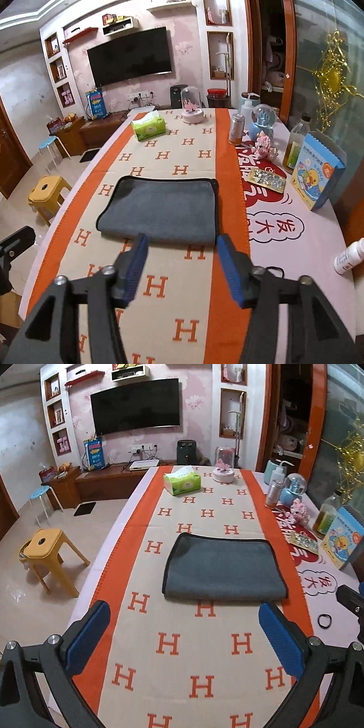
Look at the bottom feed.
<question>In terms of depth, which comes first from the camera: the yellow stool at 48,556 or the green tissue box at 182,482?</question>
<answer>green tissue box</answer>
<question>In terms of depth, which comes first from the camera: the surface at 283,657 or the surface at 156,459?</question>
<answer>surface at 283,657</answer>
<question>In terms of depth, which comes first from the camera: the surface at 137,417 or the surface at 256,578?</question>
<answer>surface at 256,578</answer>
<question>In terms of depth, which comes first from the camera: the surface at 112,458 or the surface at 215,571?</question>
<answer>surface at 215,571</answer>
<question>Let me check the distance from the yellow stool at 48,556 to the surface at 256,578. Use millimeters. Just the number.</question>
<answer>1176</answer>
